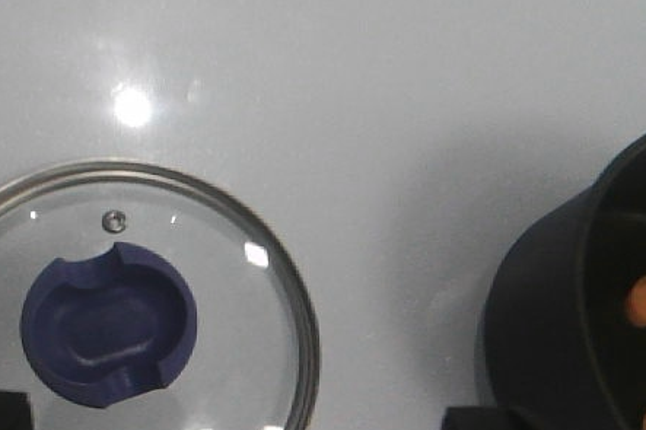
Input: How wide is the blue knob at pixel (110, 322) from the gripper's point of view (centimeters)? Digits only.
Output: 6.1
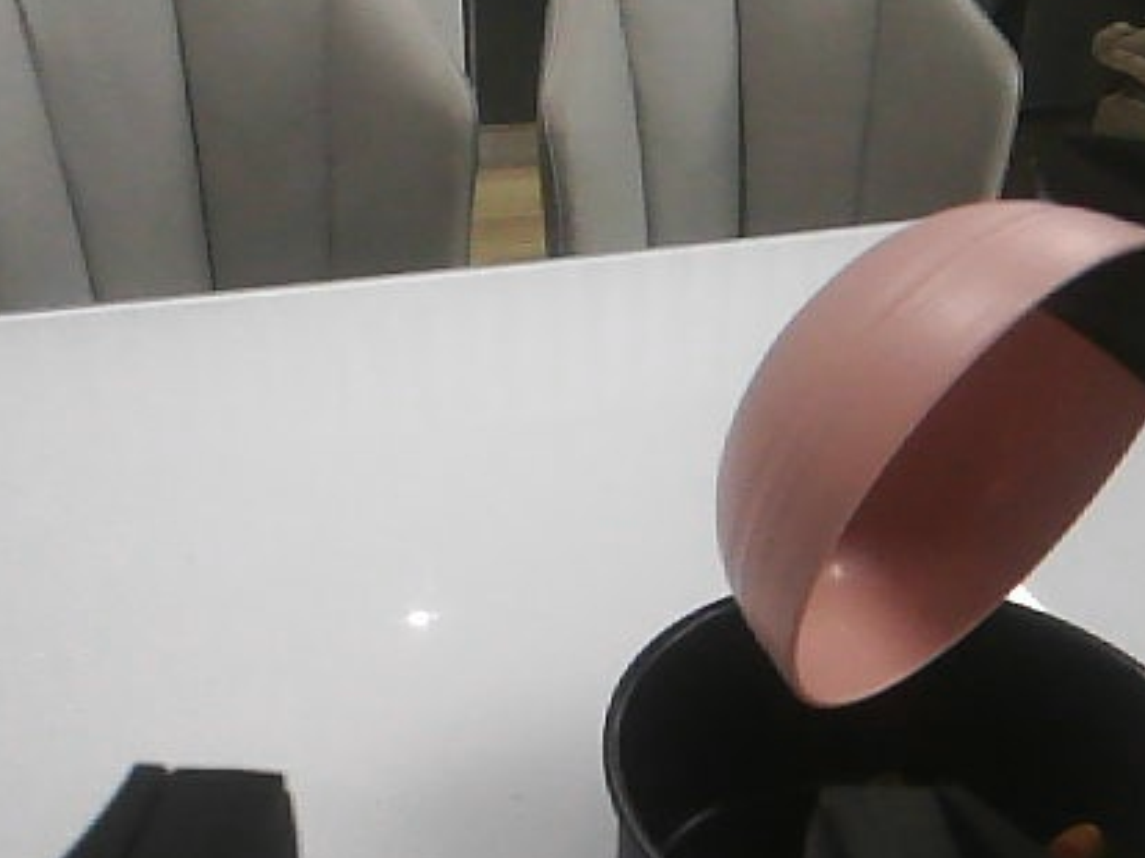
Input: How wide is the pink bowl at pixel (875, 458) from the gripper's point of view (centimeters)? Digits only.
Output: 11.9
